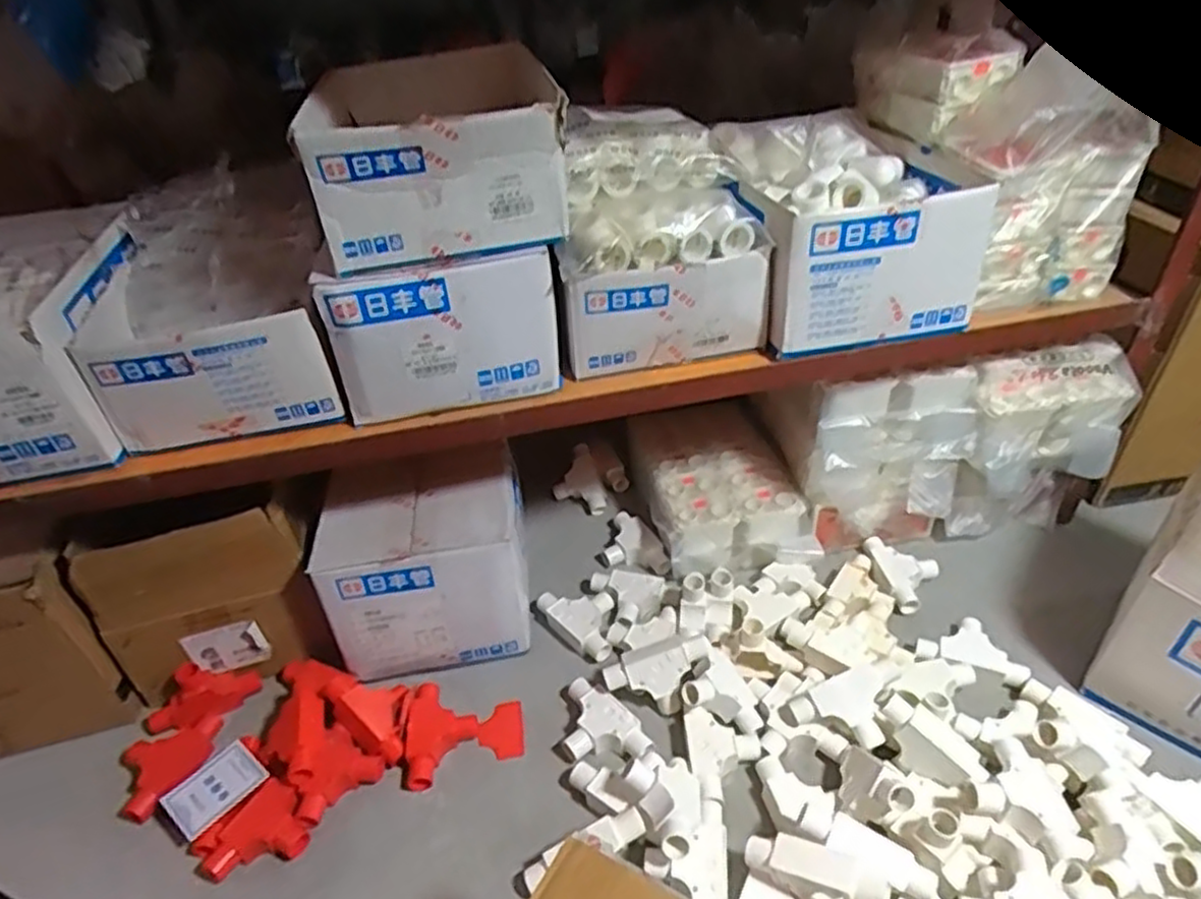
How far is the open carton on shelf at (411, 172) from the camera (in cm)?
66.6
